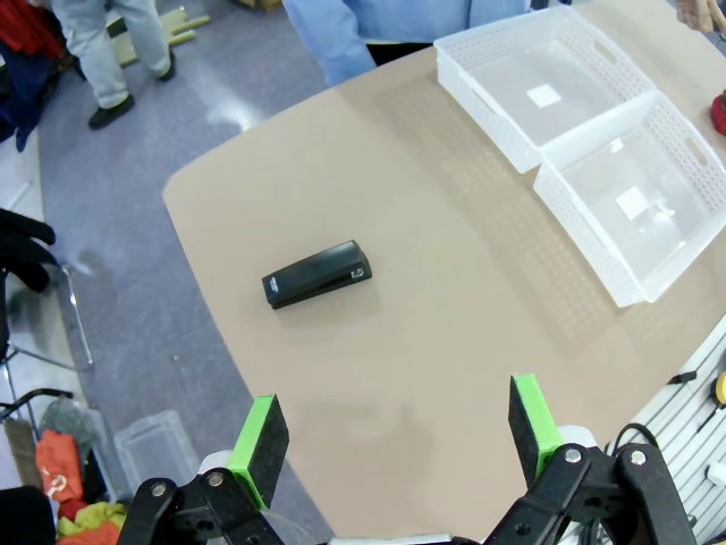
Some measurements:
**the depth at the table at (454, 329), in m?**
Around 0.450 metres

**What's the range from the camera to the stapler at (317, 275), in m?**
Around 0.431 metres

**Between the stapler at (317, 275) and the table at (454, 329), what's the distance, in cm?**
Around 16.3 centimetres

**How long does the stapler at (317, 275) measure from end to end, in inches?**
Around 4.5 inches

